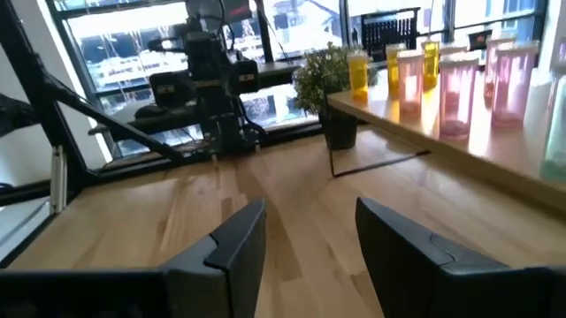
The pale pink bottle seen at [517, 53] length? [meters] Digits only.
0.065

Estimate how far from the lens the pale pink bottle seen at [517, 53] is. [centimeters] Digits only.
21.3

